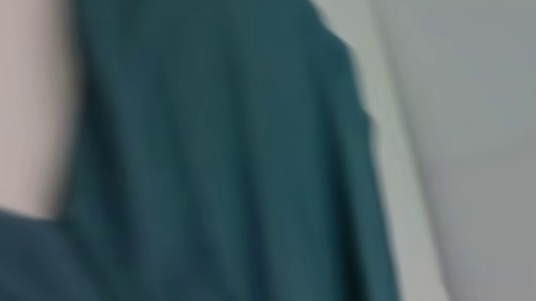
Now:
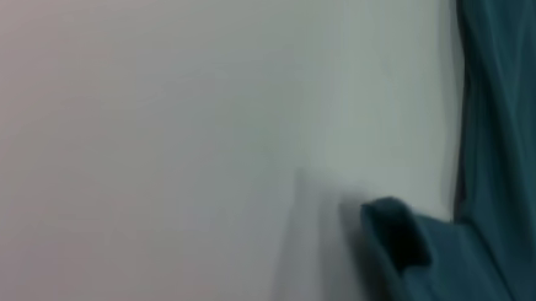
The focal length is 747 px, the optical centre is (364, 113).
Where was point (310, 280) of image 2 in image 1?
out of view
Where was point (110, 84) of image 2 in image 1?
out of view
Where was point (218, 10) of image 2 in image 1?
out of view
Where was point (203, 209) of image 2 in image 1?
out of view
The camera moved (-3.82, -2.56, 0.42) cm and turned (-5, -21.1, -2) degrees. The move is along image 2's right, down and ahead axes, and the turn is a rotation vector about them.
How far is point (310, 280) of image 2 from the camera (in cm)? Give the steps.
Same point in image 1: out of view, so can't triangulate
Depth by eye ≈ 18.9 cm
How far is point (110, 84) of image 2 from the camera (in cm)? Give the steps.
Same point in image 1: out of view, so can't triangulate
Depth by eye ≈ 15.4 cm
